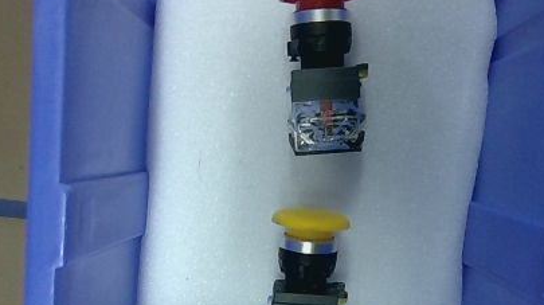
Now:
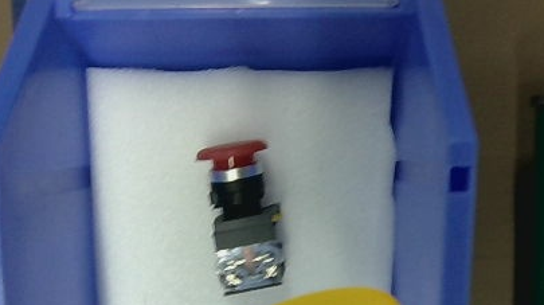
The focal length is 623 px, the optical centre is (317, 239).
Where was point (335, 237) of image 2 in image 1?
[417, 115]
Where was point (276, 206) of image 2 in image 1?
[361, 65]
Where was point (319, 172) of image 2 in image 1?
[408, 39]
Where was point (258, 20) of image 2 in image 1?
out of view
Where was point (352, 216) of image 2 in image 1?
[439, 94]
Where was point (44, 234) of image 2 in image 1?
[109, 41]
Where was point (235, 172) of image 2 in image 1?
[323, 13]
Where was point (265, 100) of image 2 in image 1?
out of view
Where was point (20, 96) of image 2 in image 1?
out of view
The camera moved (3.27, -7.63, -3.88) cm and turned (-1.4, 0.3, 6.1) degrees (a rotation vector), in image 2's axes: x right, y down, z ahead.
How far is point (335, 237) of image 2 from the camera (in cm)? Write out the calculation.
In image 1: (417, 115)
Lens distortion: small
With the camera's turn undone = (417, 115) rotated by (1.4, -0.3, -6.1) degrees = (400, 89)
Shift in y = 89 - 237 = -148 px
Pixels from centre = 89 - 239 = -150 px
Depth = (focal length * move down - pixels from centre * move ahead) / shift = (623 * (-7.63) - (-150) * (-3.88)) / (-148) = (-4753.49 - 582) / (-148) = -5335.49 / (-148) = 36.1 cm
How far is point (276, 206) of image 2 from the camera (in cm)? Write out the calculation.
In image 1: (361, 65)
Lens distortion: small
With the camera's turn undone = (361, 65) rotated by (1.4, -0.3, -6.1) degrees = (338, 45)
Shift in y = 45 - 206 = -161 px
Pixels from centre = 45 - 239 = -194 px
Depth = (focal length * move down - pixels from centre * move ahead) / shift = (623 * (-7.63) - (-194) * (-3.88)) / (-161) = (-4753.49 - 752.72) / (-161) = -5506.21 / (-161) = 34.2 cm
